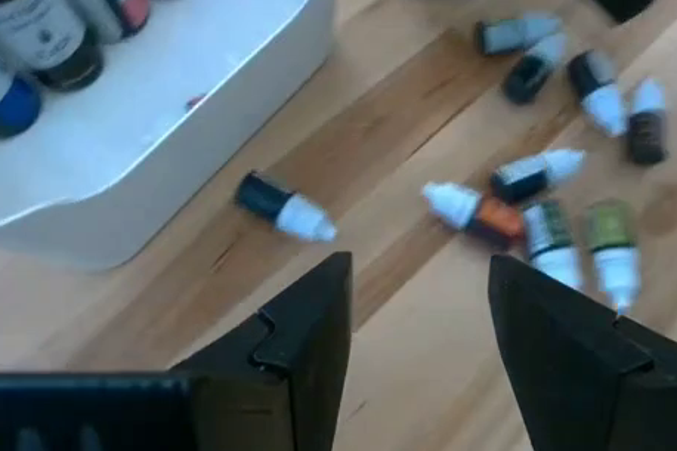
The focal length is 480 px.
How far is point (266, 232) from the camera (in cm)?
22.7
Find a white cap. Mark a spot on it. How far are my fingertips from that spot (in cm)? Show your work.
Where the fingertips would meet: at (429, 278), depth ≈ 11.0 cm
White cap: at (456, 198), depth ≈ 22.6 cm
Ahead = object depth − fingertip depth = 22.6 − 11.0 = 11.6 cm
Right of the fingertips ≈ 2.3 cm
Down from the fingertips ≈ -1.7 cm
Total distance = √(ahead² + right² + down²) = √(11.6² + 2.3² + (-1.7)²) = 11.9 cm
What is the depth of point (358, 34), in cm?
27.7
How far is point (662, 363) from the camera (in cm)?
6.1
